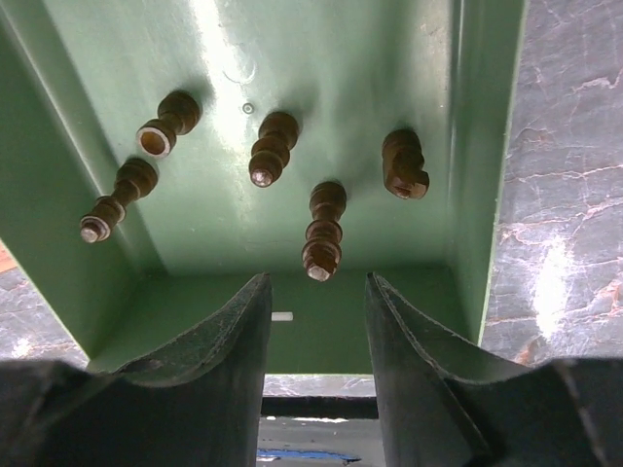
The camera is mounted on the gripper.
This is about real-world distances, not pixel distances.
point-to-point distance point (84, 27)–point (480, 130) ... 15.7 cm
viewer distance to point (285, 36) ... 16.0 cm
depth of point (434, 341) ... 8.6 cm
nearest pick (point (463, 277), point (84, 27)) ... Point (84, 27)
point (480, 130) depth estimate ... 14.6 cm
